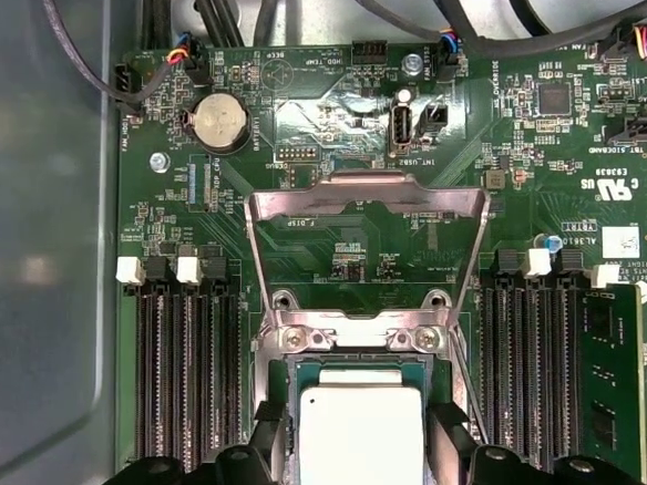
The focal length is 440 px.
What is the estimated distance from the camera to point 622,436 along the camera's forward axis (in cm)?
12.7

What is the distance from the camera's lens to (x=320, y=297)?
0.525ft

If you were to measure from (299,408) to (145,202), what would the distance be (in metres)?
0.094

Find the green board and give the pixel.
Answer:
(531, 142)

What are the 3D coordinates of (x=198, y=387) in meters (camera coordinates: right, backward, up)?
(-0.045, -0.159, -0.052)

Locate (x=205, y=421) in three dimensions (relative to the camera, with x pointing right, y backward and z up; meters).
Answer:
(-0.043, -0.158, -0.065)

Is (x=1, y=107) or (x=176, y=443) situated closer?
(x=1, y=107)

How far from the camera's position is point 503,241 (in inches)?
6.21

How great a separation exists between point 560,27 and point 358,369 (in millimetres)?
156

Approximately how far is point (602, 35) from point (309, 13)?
11.1cm

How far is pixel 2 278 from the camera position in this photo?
0.114 metres

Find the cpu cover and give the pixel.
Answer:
(363, 198)

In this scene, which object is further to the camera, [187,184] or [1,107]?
[187,184]

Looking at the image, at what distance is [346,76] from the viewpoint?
164mm

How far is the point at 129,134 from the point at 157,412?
10.4 cm

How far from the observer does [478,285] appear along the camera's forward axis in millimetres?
157

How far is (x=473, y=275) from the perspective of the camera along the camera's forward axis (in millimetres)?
157

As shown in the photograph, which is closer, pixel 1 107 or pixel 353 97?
pixel 1 107

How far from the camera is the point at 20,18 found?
0.121 m
